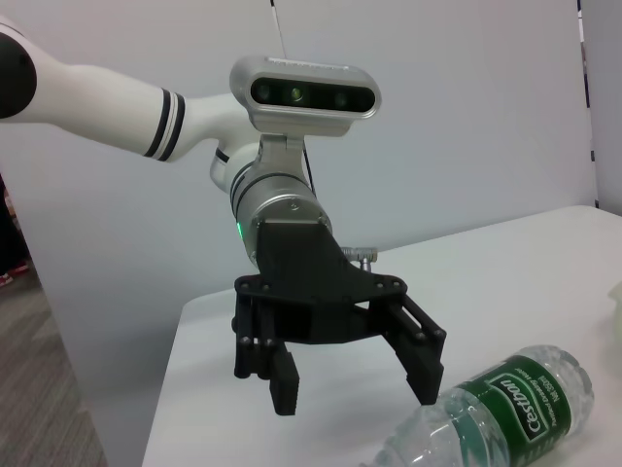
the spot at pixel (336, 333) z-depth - 32.8 cm
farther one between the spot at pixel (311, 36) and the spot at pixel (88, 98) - The spot at pixel (311, 36)
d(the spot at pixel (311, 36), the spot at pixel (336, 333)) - 54.1 cm
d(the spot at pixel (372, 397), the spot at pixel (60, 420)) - 189.1 cm
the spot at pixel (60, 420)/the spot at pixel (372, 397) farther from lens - The spot at pixel (60, 420)
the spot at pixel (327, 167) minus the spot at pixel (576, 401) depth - 45.2 cm
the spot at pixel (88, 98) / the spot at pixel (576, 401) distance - 41.3 cm
